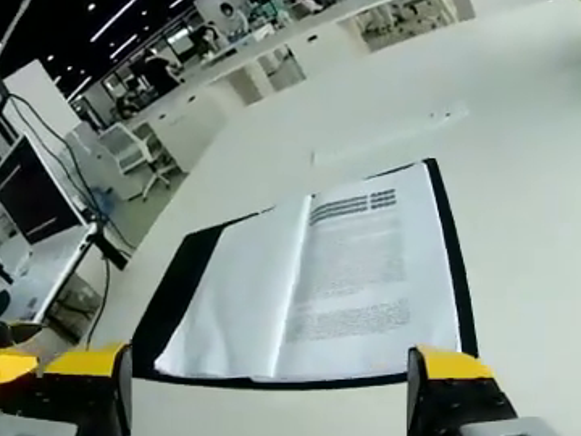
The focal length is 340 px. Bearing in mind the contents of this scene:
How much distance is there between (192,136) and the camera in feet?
9.10

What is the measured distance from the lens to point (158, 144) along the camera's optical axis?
10.686 ft

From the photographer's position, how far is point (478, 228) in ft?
1.11

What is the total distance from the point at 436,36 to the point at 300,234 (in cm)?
83.2

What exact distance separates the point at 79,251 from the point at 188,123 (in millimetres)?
2352

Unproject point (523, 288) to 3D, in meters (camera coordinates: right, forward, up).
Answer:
(0.220, 0.261, -0.067)

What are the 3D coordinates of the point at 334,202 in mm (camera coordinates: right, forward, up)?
(64, 490, 22)

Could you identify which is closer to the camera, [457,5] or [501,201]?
[501,201]

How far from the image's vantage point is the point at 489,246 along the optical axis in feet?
1.04

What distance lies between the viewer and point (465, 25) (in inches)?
32.95

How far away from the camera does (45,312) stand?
1.565 ft

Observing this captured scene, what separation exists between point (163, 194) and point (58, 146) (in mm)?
1854

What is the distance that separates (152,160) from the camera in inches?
122.56

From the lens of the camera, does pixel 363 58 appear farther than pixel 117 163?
No

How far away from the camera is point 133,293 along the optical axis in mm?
612

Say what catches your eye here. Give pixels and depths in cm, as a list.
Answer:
- black folder [176,285]: 55.5 cm
- printed page [370,270]: 36.8 cm

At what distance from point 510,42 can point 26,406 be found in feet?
3.14

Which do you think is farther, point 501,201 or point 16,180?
point 16,180
